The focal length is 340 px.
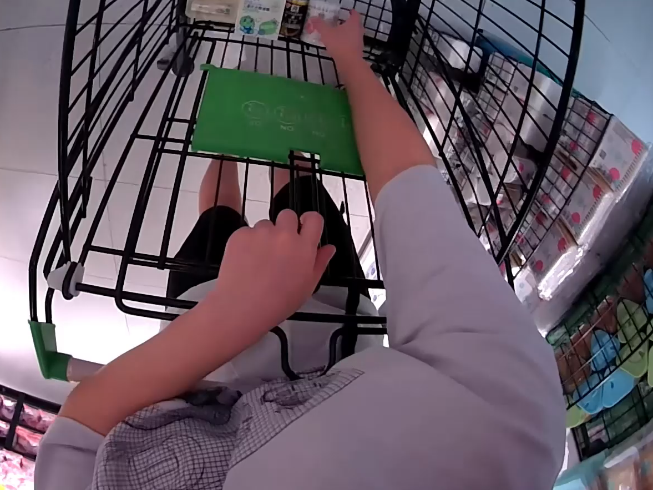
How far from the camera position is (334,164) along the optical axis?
1.284 ft

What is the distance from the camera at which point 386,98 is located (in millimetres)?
372

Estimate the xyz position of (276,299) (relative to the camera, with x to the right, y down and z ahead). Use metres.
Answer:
(-0.037, 0.041, 0.254)

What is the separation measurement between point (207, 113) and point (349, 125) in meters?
0.180

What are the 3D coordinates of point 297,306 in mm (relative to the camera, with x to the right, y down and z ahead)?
(-23, 50, 278)

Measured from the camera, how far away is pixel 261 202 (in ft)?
2.282

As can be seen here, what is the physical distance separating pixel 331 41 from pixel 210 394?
1.561 ft

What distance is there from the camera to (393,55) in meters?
0.597

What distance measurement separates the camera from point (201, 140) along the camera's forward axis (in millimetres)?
346

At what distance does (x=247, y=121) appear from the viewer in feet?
1.217

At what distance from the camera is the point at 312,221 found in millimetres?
296

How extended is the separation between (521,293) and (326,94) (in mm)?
477

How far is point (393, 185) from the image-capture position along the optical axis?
12.17 inches

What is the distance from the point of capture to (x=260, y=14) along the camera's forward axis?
436 millimetres

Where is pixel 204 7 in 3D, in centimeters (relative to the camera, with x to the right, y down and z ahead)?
(-18.5, -40.1, 44.6)
